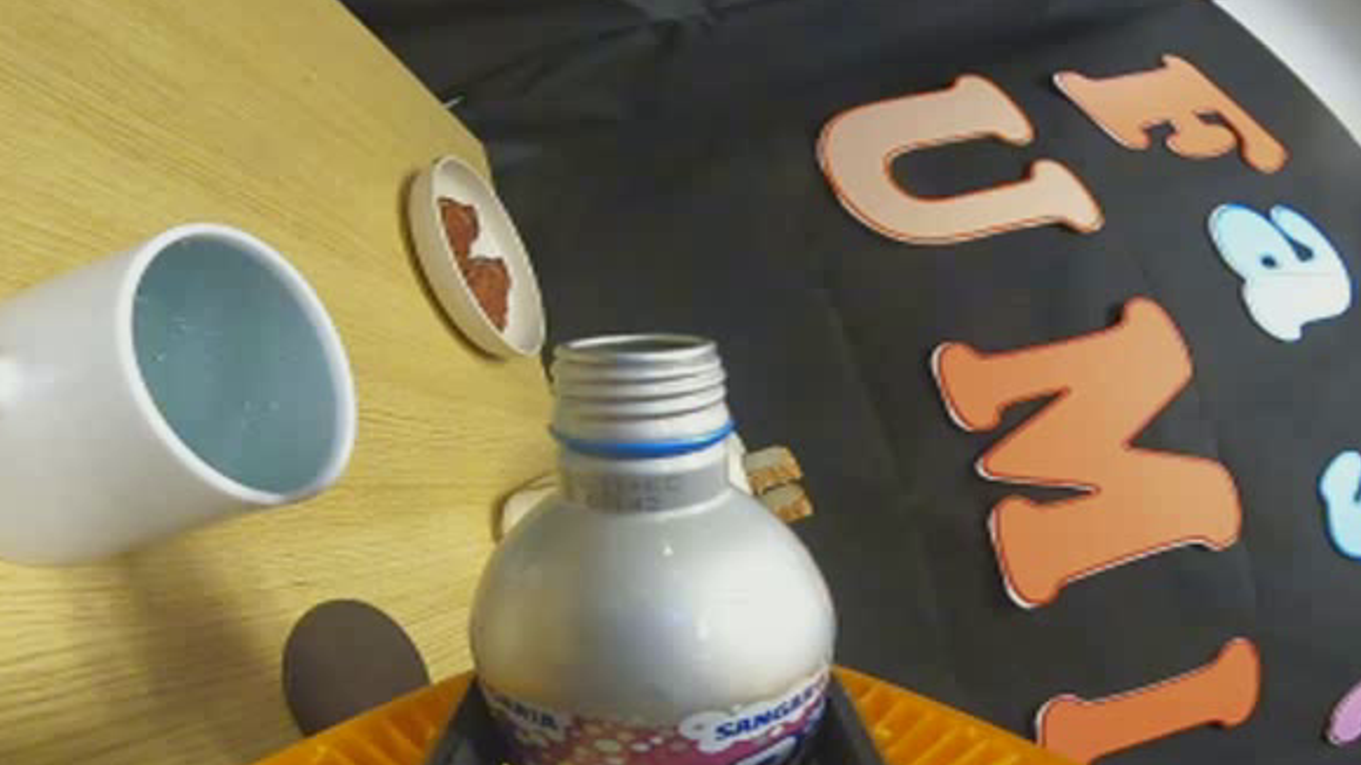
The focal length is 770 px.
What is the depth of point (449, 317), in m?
0.542
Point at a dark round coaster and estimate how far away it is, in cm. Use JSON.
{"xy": [350, 655], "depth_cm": 31.0}
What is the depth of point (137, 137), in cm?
24.0
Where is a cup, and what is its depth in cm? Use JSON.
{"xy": [120, 402], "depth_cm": 10.9}
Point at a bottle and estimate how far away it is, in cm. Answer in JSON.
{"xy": [653, 613], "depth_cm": 10.8}
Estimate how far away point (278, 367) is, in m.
0.178
